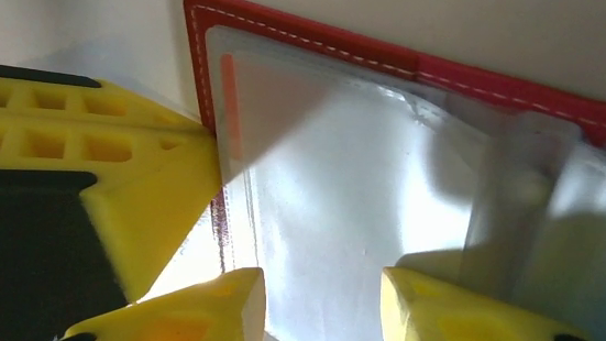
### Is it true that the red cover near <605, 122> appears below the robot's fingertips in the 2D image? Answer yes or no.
No

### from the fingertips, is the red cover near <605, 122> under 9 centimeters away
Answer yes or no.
Yes

